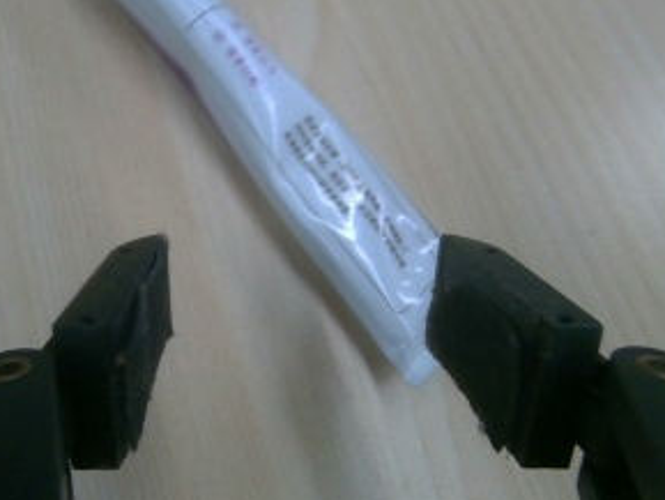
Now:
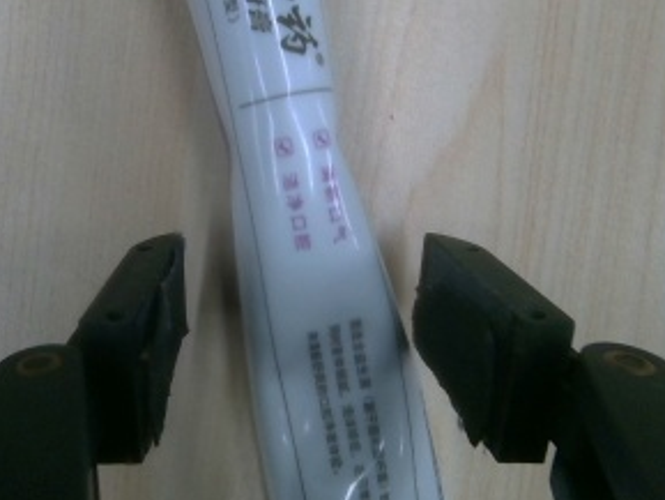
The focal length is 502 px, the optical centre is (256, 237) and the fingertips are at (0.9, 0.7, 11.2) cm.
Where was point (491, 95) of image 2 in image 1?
[326, 12]
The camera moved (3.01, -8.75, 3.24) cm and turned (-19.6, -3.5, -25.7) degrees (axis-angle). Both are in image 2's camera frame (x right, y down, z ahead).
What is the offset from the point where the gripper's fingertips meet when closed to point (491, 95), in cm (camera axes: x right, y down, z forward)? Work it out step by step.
In image 1: (326, 12)
Lens distortion: small
With the camera's turn undone = (326, 12) rotated by (19.6, 3.5, 25.7) degrees = (537, -161)
Parallax in y = -161 − 95 = -256 px
Pixels from centre = -161 − 237 = -398 px
Depth = (focal length × move down − pixels from centre × move ahead) ÷ parallax = (502 × (-8.75) − (-398) × 3.24) ÷ (-256) = (-4392.5 − (-1289.52)) ÷ (-256) = -3102.98 ÷ (-256) = 12.1 cm
Right of the camera = (x − centre x) × depth ÷ focal length = (491 − 256) × 12.1 ÷ 502 = 5.7 cm
Down from the camera = (y − centre y) × depth ÷ focal length = (95 − 237) × 12.1 ÷ 502 = -3.4 cm
From the fingertips = (right, down, depth) − fingertips = (5.7, -3.4, 12.1) − (0.9, 0.7, 11.2) = (4.8, -4.1, 0.9) cm
Between the fingers? no
